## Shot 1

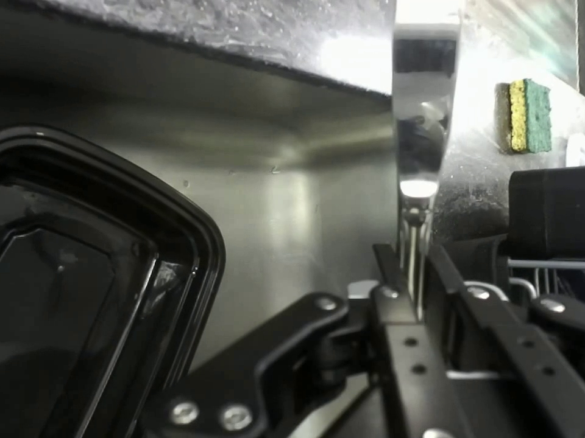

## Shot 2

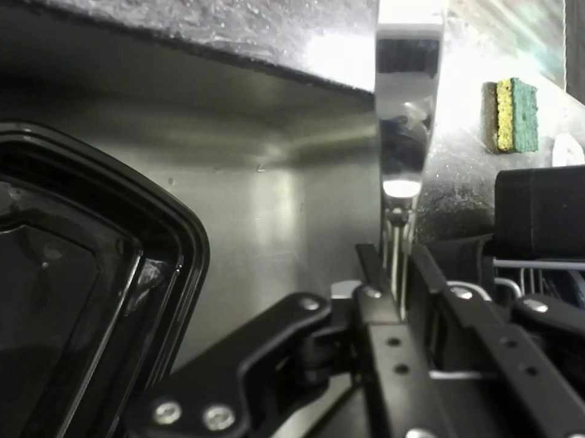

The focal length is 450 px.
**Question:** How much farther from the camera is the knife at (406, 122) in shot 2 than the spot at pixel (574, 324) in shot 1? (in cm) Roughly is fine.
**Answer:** 3 cm.

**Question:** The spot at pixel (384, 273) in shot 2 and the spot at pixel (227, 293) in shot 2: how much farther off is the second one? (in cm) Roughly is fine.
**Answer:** Around 21 cm.

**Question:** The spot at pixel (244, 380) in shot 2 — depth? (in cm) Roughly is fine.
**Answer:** Around 9 cm.

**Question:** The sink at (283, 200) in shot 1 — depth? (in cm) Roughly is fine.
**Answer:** Around 37 cm.

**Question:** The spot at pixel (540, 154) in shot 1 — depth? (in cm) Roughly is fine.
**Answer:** Around 48 cm.

